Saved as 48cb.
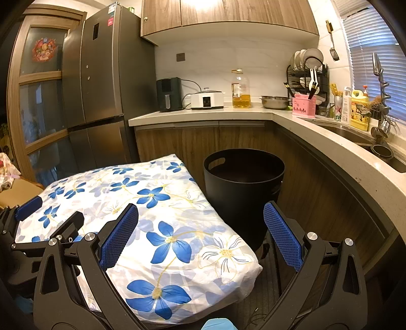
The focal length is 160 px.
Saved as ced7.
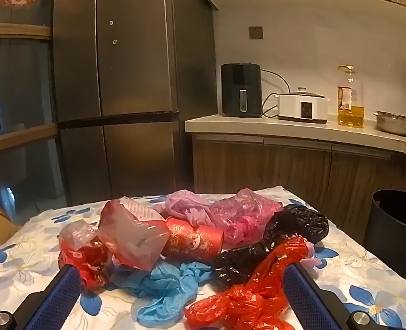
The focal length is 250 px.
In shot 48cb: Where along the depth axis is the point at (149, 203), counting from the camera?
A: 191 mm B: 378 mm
B
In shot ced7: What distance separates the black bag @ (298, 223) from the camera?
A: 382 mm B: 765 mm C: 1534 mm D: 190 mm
A
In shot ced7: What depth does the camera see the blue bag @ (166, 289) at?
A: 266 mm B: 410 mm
A
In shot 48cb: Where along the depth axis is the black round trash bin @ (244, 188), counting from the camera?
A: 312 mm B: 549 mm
A
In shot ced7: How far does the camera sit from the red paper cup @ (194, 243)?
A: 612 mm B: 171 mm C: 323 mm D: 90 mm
C
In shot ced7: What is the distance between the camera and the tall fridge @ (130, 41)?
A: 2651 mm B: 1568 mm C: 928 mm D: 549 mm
C
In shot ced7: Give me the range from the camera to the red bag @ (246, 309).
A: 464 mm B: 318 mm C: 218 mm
C
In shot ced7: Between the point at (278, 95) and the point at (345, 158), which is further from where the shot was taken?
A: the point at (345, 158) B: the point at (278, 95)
B
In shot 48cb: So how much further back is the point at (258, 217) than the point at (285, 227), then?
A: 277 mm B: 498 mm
A
